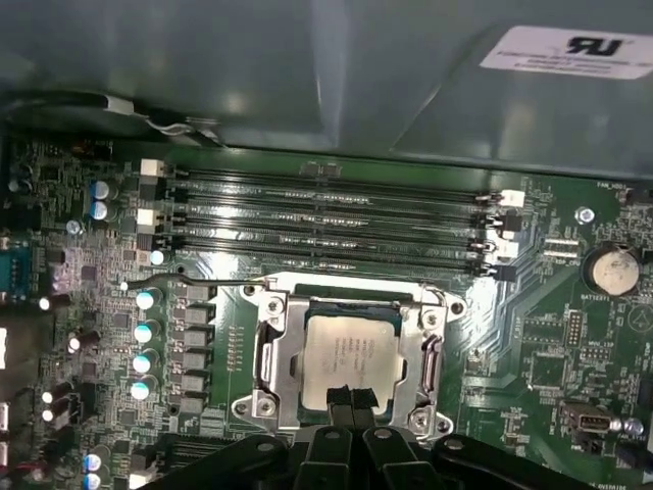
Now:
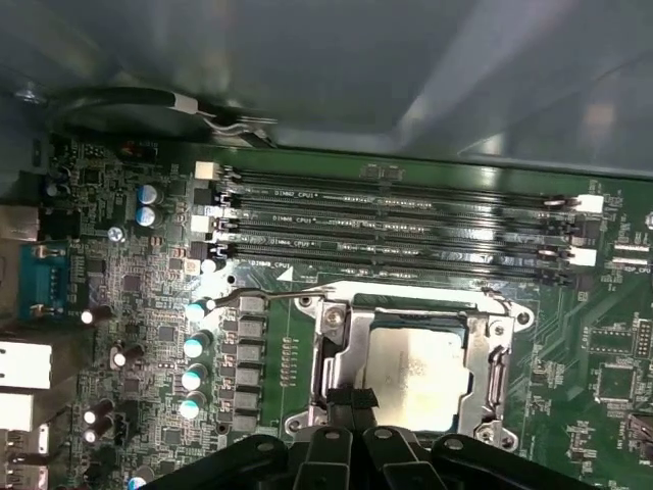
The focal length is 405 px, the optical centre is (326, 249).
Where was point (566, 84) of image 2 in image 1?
[421, 86]
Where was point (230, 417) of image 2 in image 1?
[179, 399]
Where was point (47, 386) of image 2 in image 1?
[3, 366]
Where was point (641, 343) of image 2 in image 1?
[571, 333]
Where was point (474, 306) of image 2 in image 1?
[409, 296]
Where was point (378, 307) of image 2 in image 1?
[314, 296]
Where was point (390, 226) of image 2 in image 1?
[329, 220]
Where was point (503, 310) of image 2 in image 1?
[437, 300]
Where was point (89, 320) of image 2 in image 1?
[46, 306]
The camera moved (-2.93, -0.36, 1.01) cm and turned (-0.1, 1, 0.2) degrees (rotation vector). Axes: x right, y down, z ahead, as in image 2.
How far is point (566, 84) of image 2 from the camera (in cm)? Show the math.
Match in image 1: (421, 86)
Lens distortion: small
With the camera's turn undone = (421, 86) rotated by (0.1, -1, -0.2) degrees = (413, 86)
Disparity in x = 413 - 566 = -153 px
Pixels from centre = 413 - 326 = 87 px
Depth = (focal length · move right - pixels from centre · move ahead) / disparity = (405 · (-2.93) - 87 · 1.01) / (-153) = (-1186.65 - 87.87) / (-153) = -1274.52 / (-153) = 8.3 cm
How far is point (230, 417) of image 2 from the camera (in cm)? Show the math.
Match in image 1: (179, 399)
Lens distortion: small
With the camera's turn undone = (179, 399) rotated by (0.1, -1, -0.2) degrees = (172, 400)
Disparity in x = 172 - 230 = -58 px
Pixels from centre = 172 - 326 = -154 px
Depth = (focal length · move right - pixels from centre · move ahead) / disparity = (405 · (-2.93) - (-154) · 1.01) / (-58) = (-1186.65 - (-155.54)) / (-58) = -1031.11 / (-58) = 17.8 cm
